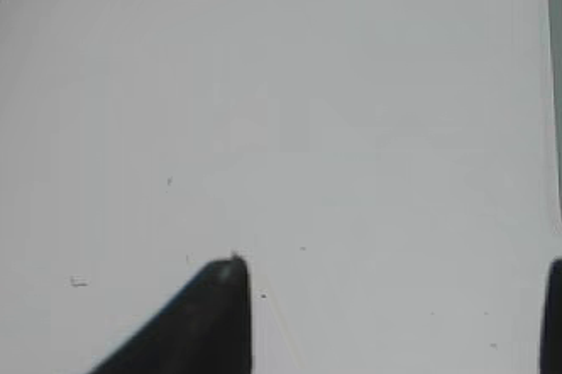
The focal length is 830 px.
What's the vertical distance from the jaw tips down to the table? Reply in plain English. The drop is 229 mm.
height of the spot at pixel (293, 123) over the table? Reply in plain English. It's 0 mm up.
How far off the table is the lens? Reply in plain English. The camera is at 341 mm.
